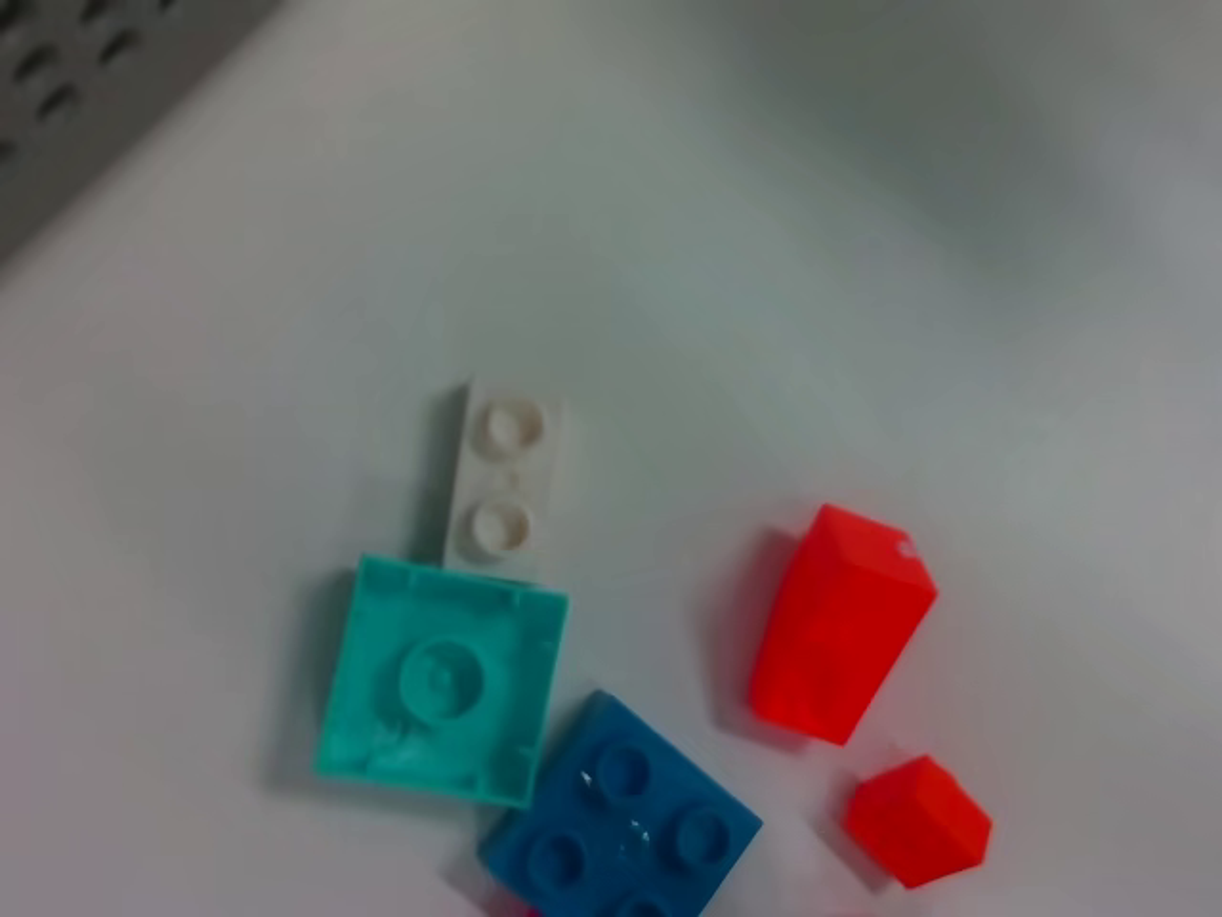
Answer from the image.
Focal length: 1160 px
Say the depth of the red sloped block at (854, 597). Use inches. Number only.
6.9

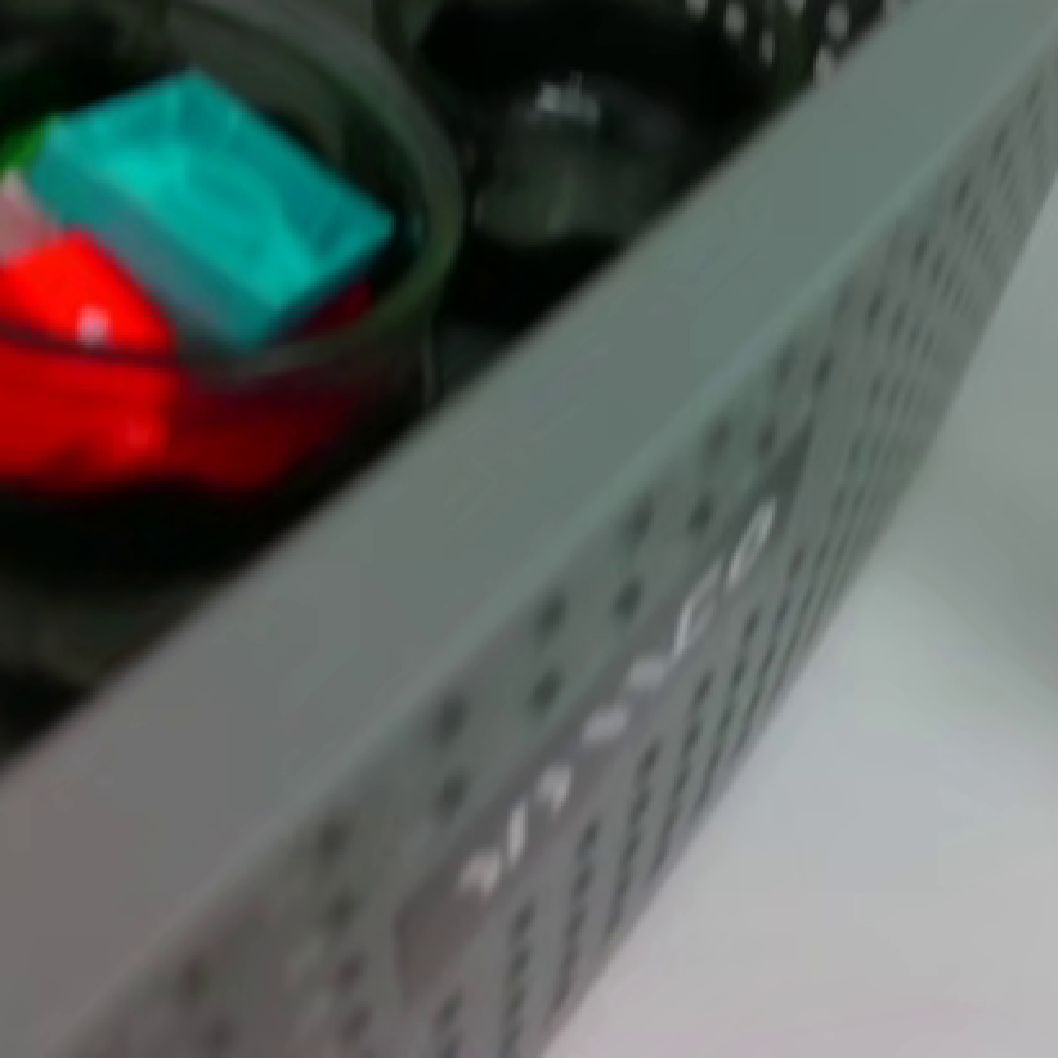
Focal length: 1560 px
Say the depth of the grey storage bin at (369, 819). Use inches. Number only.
3.7

